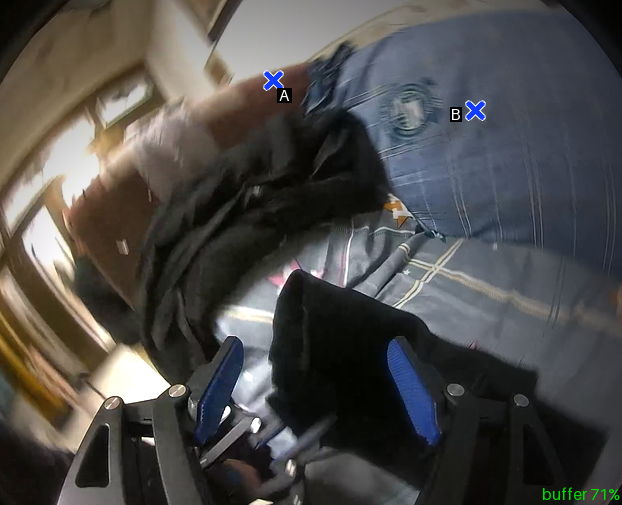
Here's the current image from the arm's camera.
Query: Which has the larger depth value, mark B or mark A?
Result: mark A
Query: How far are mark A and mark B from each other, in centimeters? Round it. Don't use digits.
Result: fifty-seven centimetres
